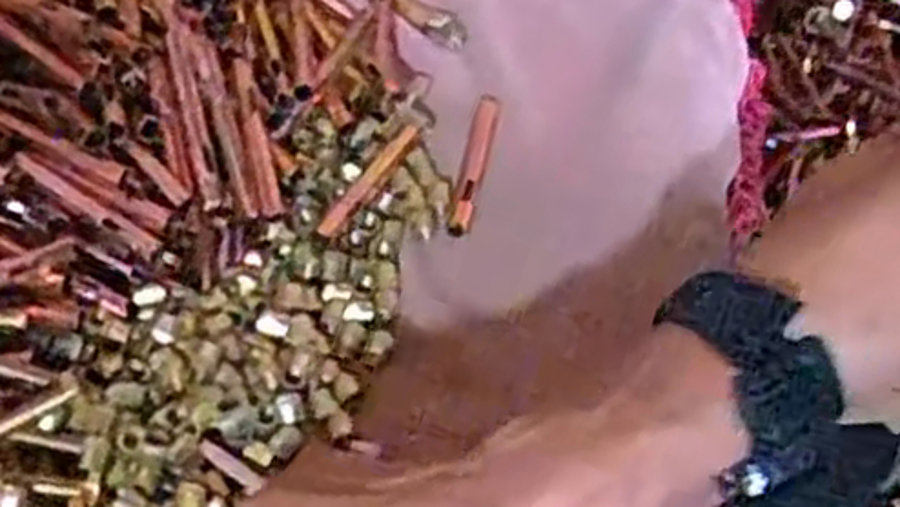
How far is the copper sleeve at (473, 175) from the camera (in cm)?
61.7
